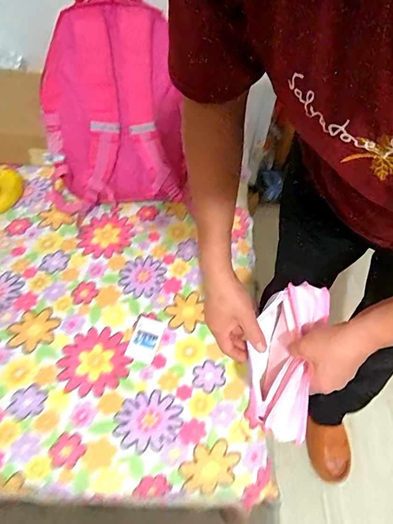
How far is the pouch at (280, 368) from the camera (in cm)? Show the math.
Opposite edges: (305, 283), (275, 440)
Physical size: about 21.3 cm
Size in the image = sqrt((305 - 275)^2 + (440 - 283)^2) = 160 px
Focal length: about 360 px
Distance from the camera = focal length * physical size / size in the image = 360 * 21.3 / 160 = 47.9 cm
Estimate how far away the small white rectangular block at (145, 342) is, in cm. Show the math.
Opposite edges: (153, 318), (137, 361)
Physical size: about 9.2 cm
Size in the image = sqrt((153 - 137)^2 + (361 - 318)^2) = 46 px
Distance from the camera = focal length * physical size / size in the image = 360 * 9.2 / 46 = 72.0 cm
